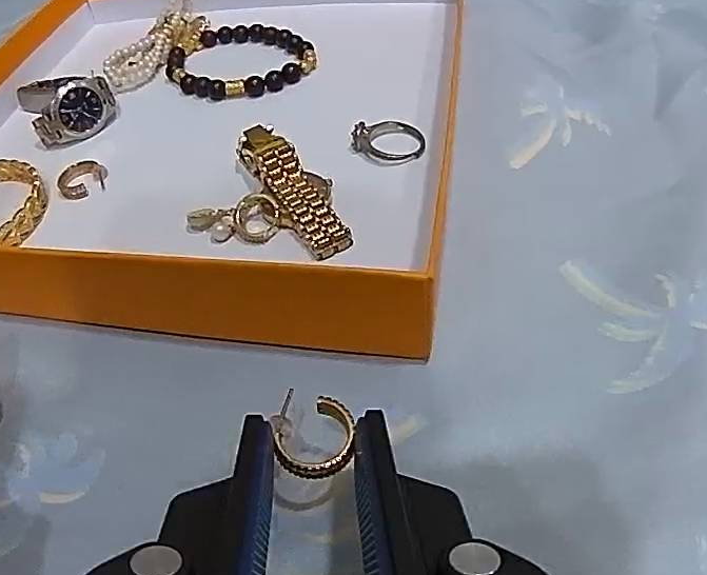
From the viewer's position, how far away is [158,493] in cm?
14.4

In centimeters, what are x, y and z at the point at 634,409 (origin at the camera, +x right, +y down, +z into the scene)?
(6.8, 2.9, 14.5)

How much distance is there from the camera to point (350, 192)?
0.681 feet

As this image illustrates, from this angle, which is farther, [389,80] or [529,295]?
[389,80]

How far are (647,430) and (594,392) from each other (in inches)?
0.65

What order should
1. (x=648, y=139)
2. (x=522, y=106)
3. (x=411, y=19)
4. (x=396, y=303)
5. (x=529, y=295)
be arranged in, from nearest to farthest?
(x=396, y=303) < (x=529, y=295) < (x=648, y=139) < (x=522, y=106) < (x=411, y=19)

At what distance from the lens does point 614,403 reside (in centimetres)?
14.7

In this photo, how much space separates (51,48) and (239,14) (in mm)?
99

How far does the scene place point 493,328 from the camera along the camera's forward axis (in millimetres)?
167

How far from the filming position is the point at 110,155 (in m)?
0.24

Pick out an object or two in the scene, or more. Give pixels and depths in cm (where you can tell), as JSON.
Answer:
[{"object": "orange tray", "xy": [144, 297], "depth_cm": 16.4}, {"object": "gold C-shaped hoop earring", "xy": [313, 439]}]

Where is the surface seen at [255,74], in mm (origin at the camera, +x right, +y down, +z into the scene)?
(-41, -91, 265)

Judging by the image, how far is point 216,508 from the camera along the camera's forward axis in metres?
0.09

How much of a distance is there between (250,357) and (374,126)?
9.8cm

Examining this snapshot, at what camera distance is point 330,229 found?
19.1 centimetres

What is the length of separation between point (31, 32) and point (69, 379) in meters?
0.20

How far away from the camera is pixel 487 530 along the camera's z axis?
131 millimetres

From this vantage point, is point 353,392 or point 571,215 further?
point 571,215
